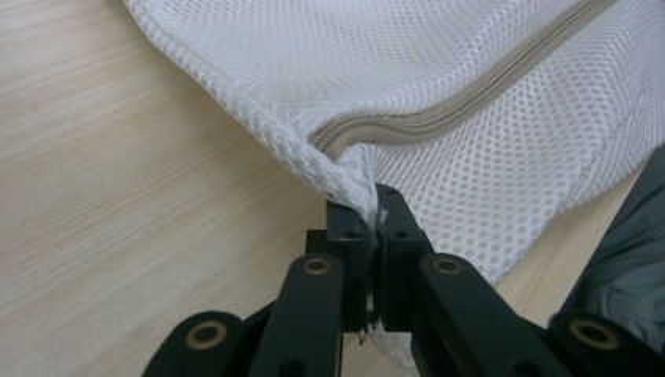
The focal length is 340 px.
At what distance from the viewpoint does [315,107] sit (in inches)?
4.66

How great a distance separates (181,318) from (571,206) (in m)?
0.173

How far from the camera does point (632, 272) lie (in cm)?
24.4

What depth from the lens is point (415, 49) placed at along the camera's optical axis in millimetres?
187

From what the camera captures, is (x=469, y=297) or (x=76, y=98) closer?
(x=469, y=297)

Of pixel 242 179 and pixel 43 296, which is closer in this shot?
pixel 43 296

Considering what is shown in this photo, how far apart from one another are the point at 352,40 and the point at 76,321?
0.177 meters

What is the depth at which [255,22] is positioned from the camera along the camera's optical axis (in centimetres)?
18.2

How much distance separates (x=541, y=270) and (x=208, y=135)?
166 mm

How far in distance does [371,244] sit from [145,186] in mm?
96

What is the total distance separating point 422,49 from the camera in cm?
18.5

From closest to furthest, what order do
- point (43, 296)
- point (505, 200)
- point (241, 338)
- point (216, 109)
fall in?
point (241, 338)
point (43, 296)
point (505, 200)
point (216, 109)

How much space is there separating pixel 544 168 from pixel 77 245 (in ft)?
0.598

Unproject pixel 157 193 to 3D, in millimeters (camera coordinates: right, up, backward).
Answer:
(-68, -2, -133)

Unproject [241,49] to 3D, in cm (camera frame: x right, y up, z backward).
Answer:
(-4.5, 6.9, -16.8)

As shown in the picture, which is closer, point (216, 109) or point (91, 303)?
point (91, 303)

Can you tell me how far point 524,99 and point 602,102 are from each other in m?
0.033

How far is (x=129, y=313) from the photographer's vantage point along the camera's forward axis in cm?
11.2

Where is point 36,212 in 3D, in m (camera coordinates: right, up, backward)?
(-0.104, -0.009, -0.119)

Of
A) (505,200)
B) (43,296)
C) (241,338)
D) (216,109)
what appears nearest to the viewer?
(241,338)

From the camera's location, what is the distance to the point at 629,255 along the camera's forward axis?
0.855ft

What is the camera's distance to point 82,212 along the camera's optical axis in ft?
0.403

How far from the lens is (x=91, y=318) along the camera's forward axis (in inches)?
4.29
